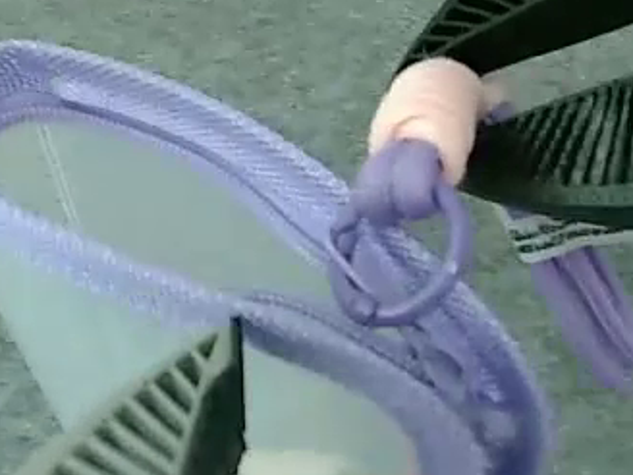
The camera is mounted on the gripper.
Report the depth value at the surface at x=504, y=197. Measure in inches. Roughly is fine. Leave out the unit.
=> 6
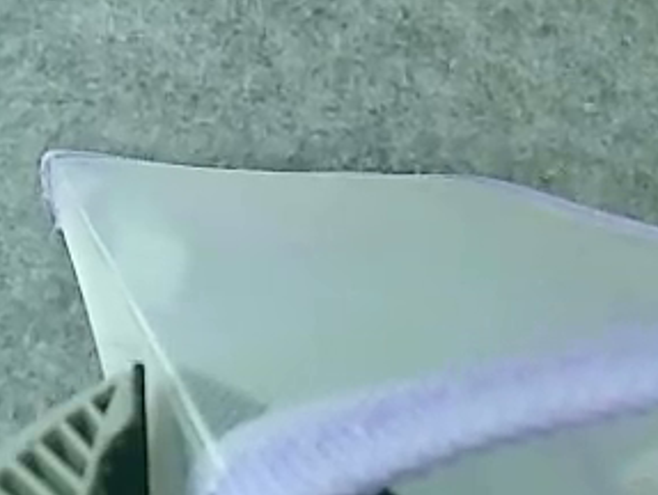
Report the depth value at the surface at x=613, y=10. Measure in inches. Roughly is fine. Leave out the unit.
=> 14
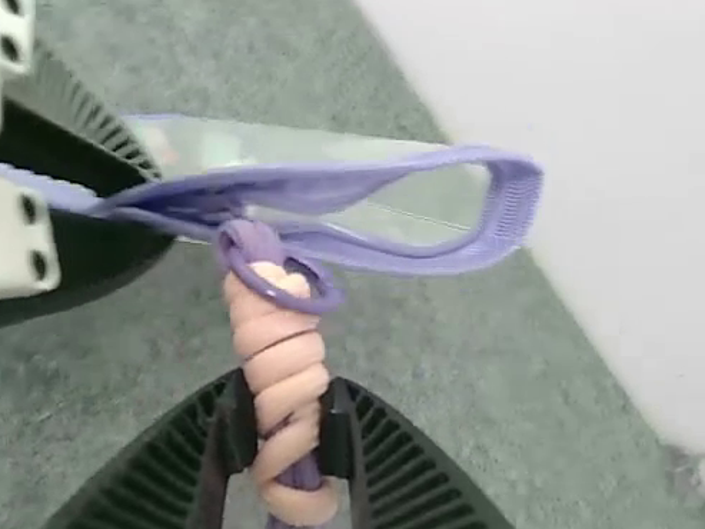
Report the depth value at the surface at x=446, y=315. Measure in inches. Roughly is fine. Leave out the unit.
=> 18
